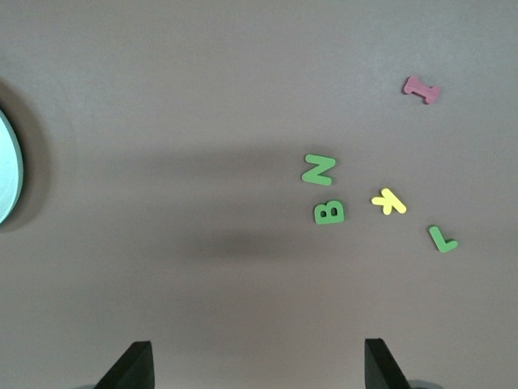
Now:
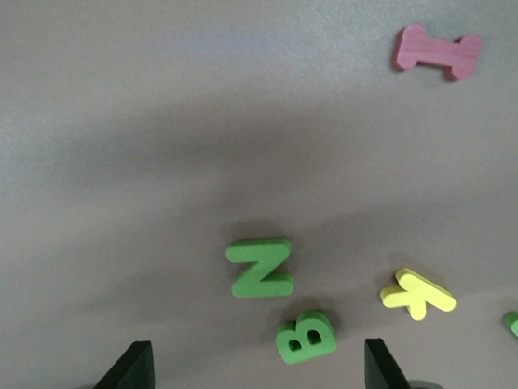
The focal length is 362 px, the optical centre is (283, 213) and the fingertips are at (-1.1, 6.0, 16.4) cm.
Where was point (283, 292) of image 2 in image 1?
[326, 183]
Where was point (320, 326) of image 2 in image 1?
[339, 206]
